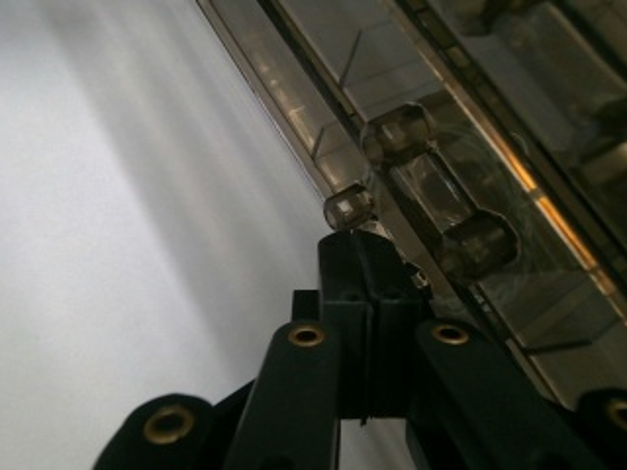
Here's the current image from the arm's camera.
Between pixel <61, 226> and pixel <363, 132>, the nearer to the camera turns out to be pixel <363, 132>.
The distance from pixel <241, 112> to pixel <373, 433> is 4.1 inches.
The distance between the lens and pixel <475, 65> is 2.6 inches.
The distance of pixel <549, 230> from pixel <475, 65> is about 1.1 inches.
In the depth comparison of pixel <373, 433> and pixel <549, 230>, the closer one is pixel <549, 230>.
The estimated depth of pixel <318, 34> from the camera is 3.9 inches.
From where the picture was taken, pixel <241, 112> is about 5.5 inches away.
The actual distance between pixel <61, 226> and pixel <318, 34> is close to 3.3 inches.
